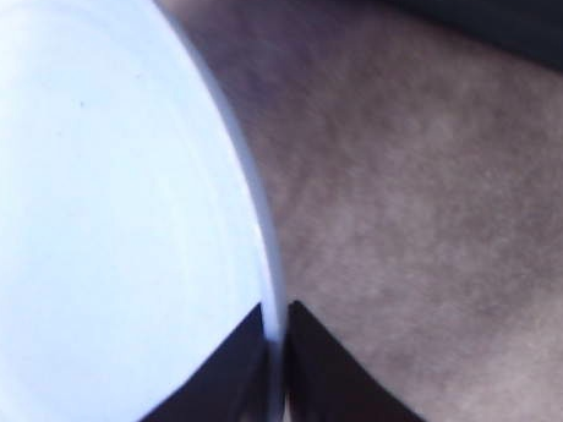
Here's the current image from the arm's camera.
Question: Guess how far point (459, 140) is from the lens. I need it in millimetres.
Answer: approximately 206 mm

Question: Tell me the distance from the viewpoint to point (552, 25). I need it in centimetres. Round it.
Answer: approximately 19 cm

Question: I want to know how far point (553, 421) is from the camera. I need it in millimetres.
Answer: approximately 193 mm

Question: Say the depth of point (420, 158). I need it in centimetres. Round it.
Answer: approximately 21 cm

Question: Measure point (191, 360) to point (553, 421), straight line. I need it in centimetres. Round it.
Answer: approximately 13 cm

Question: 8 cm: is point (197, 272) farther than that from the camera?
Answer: yes

